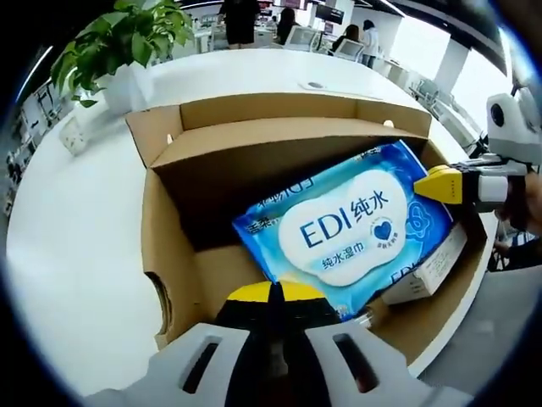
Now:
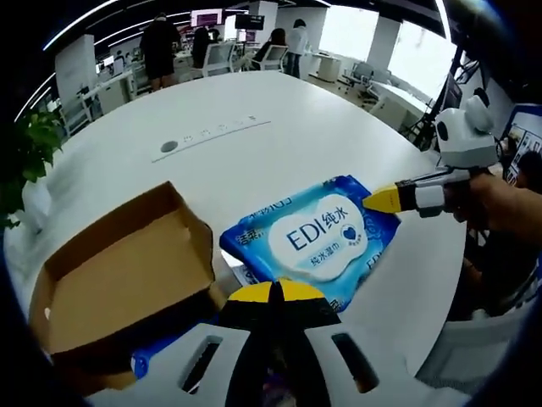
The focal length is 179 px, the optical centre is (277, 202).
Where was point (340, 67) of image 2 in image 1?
[408, 79]
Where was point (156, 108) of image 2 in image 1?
[278, 59]
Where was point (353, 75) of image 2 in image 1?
[419, 90]
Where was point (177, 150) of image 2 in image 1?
[324, 90]
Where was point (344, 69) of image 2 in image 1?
[411, 81]
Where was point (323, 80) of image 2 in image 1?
hidden
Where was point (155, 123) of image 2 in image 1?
[286, 68]
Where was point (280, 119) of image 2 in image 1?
[388, 101]
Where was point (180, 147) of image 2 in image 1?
[326, 89]
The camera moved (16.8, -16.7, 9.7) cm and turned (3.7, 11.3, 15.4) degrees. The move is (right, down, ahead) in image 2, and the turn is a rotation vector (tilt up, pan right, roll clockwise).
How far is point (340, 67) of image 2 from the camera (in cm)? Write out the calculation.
Match in image 1: (408, 79)
Lens distortion: too large to triangulate
Estimated depth ≈ 351.1 cm
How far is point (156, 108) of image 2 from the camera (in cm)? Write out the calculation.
Match in image 1: (278, 59)
Lens distortion: too large to triangulate
Estimated depth ≈ 44.4 cm
